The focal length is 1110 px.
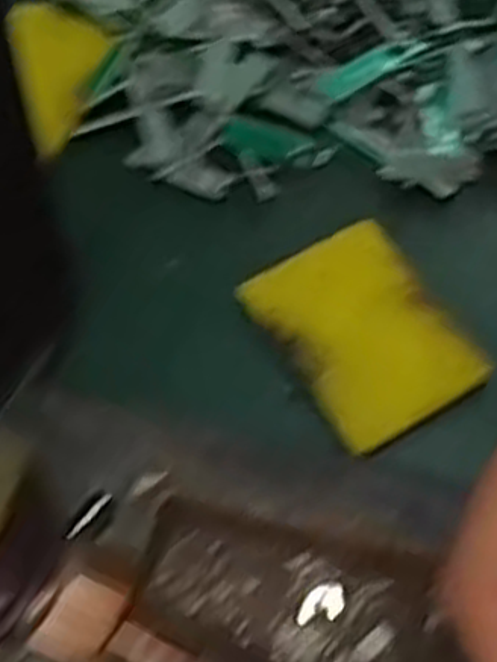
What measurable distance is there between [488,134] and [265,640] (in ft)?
0.490

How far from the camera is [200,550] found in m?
0.258

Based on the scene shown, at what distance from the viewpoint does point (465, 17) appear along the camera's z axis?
0.303 metres

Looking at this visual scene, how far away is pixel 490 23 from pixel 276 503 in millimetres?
147

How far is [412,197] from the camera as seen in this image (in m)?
0.306

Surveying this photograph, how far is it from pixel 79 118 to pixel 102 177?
0.82 inches

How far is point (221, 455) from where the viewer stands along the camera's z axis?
0.263 m

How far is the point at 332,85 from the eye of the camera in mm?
320

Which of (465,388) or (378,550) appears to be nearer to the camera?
(378,550)

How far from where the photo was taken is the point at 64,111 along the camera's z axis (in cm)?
32.1

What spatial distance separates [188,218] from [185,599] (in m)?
0.105

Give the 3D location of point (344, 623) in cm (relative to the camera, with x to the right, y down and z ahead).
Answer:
(2.1, 6.3, 25.0)

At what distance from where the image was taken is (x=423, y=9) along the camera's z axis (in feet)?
1.005

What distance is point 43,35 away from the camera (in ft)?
1.096

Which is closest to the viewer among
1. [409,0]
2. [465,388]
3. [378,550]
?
[378,550]

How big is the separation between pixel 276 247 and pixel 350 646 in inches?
4.13

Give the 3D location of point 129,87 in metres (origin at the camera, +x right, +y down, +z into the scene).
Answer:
(-0.034, -0.070, 0.319)

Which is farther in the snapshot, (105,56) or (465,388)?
(105,56)

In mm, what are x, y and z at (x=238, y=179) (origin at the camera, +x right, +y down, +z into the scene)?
(-3, -42, 309)

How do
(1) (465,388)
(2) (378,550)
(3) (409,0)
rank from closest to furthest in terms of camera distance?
(2) (378,550) → (1) (465,388) → (3) (409,0)

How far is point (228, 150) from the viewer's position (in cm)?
31.3

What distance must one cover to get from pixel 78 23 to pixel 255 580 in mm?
177

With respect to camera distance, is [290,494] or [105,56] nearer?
[290,494]
